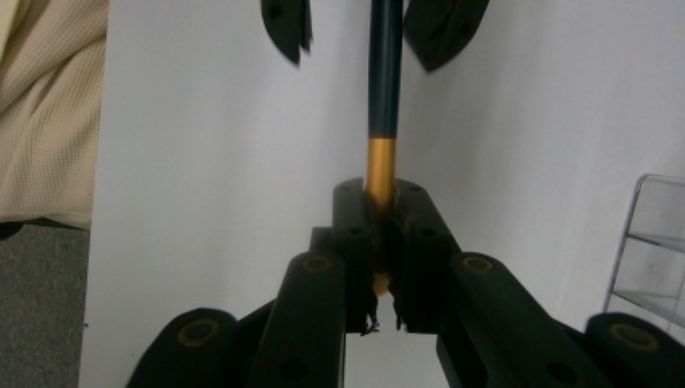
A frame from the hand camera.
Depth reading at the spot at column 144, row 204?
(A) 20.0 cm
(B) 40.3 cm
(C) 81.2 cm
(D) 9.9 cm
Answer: A
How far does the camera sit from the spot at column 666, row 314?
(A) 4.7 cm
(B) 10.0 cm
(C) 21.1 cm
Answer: C
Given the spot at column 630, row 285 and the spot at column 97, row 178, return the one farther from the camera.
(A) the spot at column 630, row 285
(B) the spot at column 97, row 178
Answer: A
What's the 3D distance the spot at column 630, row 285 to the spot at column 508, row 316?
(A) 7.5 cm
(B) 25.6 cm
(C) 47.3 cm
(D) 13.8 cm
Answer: B
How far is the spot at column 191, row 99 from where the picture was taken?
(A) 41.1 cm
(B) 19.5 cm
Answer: B
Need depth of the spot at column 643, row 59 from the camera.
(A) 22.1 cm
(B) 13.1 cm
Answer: A
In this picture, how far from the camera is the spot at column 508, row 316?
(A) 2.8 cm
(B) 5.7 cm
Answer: B
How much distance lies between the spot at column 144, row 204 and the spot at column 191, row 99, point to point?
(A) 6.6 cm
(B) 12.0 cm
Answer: A
